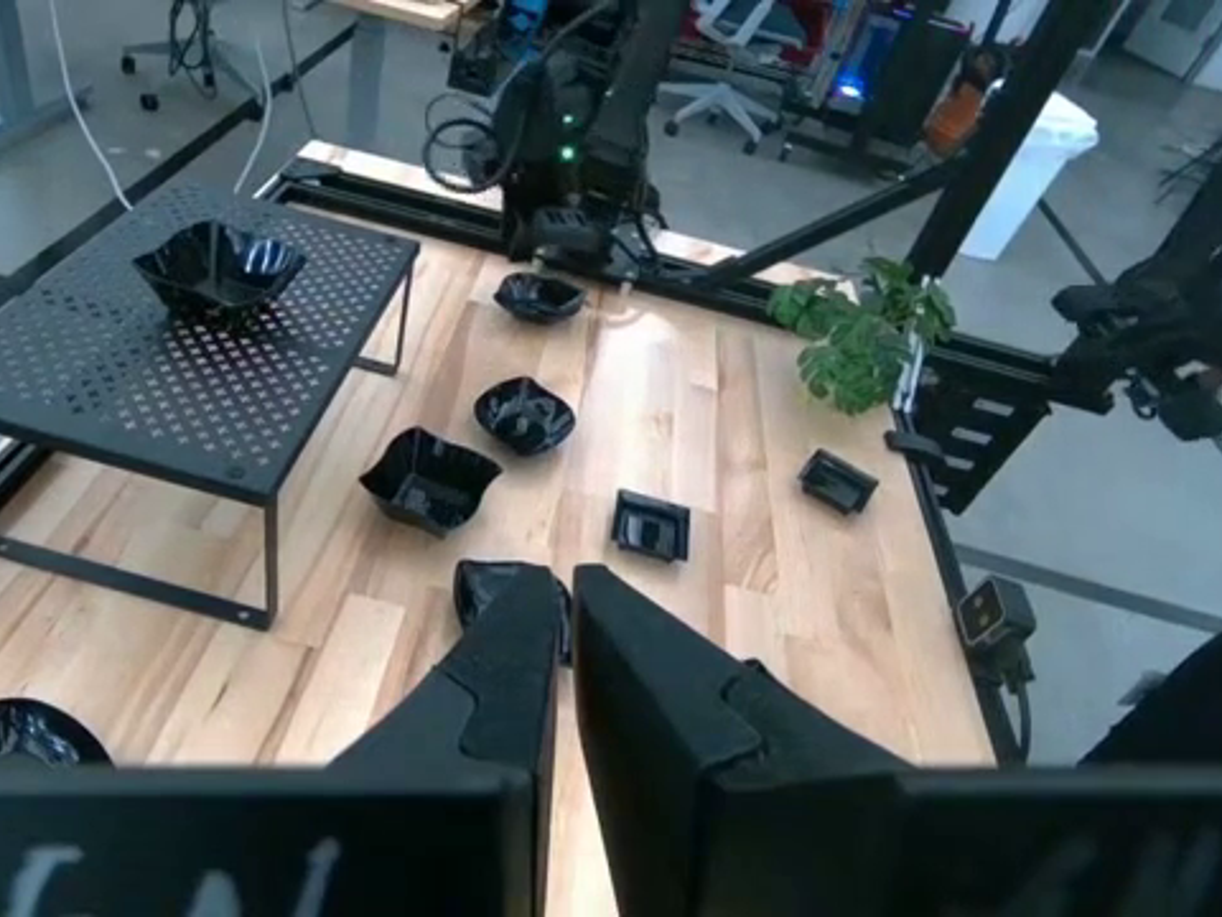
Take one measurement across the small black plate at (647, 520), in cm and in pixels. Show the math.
Real size ≈ 6.1 cm
Opposite edges: (614, 516), (687, 537)
Size in pixels = √((687 − 614)² + (537 − 516)²) = 76 px
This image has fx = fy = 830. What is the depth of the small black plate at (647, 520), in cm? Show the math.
Depth = focal length × real size ÷ size in pixels = 830 × 6.1 ÷ 76 = 66.6 cm
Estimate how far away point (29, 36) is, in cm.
290.1
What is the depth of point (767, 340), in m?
0.938
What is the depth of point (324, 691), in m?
0.512
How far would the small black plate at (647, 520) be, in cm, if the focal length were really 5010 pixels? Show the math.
Depth = focal length × real size ÷ size in pixels = 5010 × 6.1 ÷ 76 = 402.1 cm
